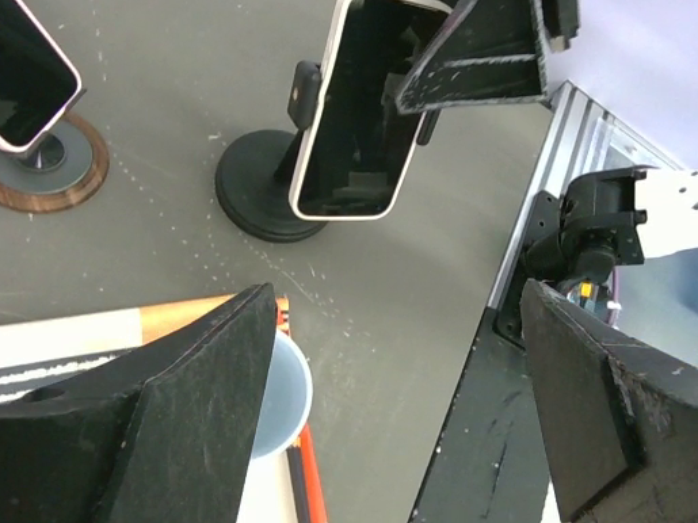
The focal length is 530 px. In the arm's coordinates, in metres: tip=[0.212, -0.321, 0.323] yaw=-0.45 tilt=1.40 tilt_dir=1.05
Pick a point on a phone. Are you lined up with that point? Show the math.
Phone: pixel (357, 145)
Spot straight below the gripper: (239, 439)
Error right in the image: about 0.024 m
Error up in the image: about 0.153 m
Image right, in the arm's axes = (cos(yaw), sin(yaw)) = (cos(-0.45), sin(-0.45)) = (0.900, -0.435)
Image up, in the arm's axes = (-sin(yaw), cos(yaw)) = (0.435, 0.900)
Move = error right * image right + error up * image up = 0.024 * (0.900, -0.435) + 0.153 * (0.435, 0.900) = (0.088, 0.127) m
Goal = tip + move = (0.212, -0.321) + (0.088, 0.127) = (0.300, -0.194) m
Length of the move = sqrt(0.088^2 + 0.127^2) = 0.155 m
Lined up (within 0.02 m)? 0.155 >= 0.02, so no
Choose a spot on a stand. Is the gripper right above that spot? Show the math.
Stand: pixel (53, 179)
Spot straight below the gripper: (239, 439)
Error right in the image: about -0.171 m
Error up in the image: about 0.173 m
Image right, in the arm's axes = (cos(yaw), sin(yaw)) = (cos(-0.45), sin(-0.45)) = (0.900, -0.435)
Image up, in the arm's axes = (-sin(yaw), cos(yaw)) = (0.435, 0.900)
Move = error right * image right + error up * image up = -0.171 * (0.900, -0.435) + 0.173 * (0.435, 0.900) = (-0.079, 0.230) m
Goal = tip + move = (0.212, -0.321) + (-0.079, 0.230) = (0.133, -0.091) m
Length of the move = sqrt((-0.079)^2 + 0.230^2) = 0.243 m
Lined up (within 0.02 m)? 0.243 >= 0.02, so no
